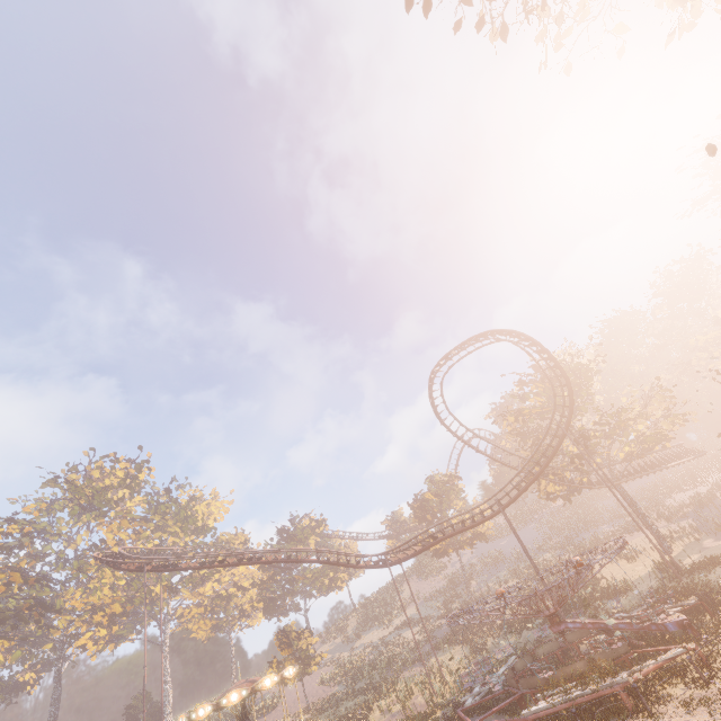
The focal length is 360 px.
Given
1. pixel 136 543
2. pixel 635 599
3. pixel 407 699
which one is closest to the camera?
pixel 635 599

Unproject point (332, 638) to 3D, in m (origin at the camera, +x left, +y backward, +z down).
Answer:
(4.70, -61.34, 47.25)

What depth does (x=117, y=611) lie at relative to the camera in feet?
159

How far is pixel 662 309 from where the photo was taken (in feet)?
182

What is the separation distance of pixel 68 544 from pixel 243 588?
26801mm

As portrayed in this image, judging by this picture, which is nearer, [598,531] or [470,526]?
[470,526]

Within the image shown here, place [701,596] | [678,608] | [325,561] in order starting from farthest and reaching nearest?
[325,561], [701,596], [678,608]

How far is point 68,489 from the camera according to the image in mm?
55281

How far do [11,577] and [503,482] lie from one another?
7844cm

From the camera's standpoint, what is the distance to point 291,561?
1282 inches

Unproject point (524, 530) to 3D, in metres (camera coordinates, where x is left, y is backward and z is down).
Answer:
(-30.92, -68.00, 31.98)

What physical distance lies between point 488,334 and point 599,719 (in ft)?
88.1

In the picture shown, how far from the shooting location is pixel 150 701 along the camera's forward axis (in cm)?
4806

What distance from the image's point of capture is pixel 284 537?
5672 cm

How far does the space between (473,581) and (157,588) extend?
46.0 m

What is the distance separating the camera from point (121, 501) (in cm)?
6069

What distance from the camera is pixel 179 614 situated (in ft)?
198

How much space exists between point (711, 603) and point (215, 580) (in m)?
66.1

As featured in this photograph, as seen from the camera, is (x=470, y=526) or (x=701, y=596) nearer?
(x=701, y=596)

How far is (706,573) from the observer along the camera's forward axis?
2117cm

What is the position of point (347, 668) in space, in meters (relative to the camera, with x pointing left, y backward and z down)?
(1.53, -42.62, 36.43)

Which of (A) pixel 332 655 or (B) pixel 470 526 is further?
(A) pixel 332 655

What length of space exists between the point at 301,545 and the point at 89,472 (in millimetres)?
37380
